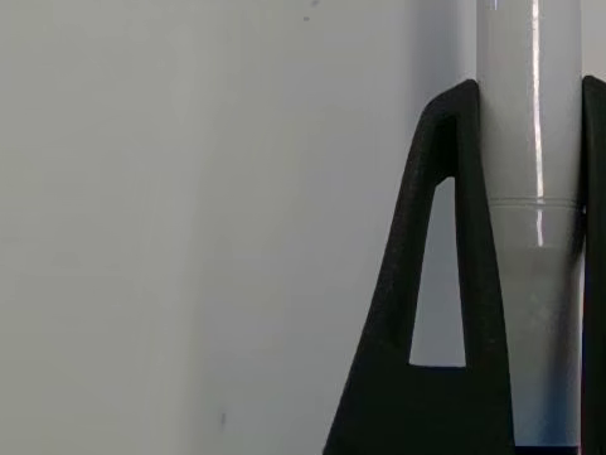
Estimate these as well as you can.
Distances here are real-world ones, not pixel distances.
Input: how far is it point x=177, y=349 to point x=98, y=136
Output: Just about 3.0 inches.
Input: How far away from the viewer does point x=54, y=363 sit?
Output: 10.1 inches, roughly.
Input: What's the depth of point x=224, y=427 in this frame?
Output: The camera is 9.6 inches from point x=224, y=427.
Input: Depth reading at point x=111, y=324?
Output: About 10.1 inches.
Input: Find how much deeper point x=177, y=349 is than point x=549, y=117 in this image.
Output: By about 4.9 inches.
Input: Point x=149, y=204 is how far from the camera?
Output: Depth: 10.5 inches.
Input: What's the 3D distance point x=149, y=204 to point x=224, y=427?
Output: Around 2.9 inches.
